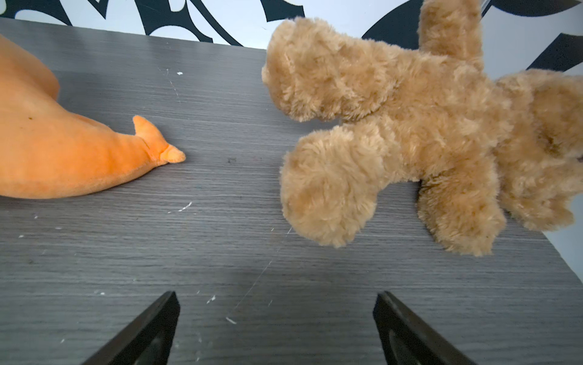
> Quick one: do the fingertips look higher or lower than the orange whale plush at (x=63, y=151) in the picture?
In the picture, the fingertips appear lower than the orange whale plush at (x=63, y=151).
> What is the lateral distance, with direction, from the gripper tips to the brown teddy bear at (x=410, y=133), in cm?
9.5 cm to the right or so.
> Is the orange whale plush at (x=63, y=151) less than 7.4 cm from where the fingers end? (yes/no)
no
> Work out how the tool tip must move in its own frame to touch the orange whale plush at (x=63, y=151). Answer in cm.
The gripper should go 14.5 cm to the left, 4.6 cm up and 6.6 cm forward.
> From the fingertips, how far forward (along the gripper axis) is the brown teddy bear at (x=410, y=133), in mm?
About 90 mm.
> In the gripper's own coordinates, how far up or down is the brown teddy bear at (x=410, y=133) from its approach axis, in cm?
The gripper's vertical error to the brown teddy bear at (x=410, y=133), expressed in its own frame, is 5.2 cm up.
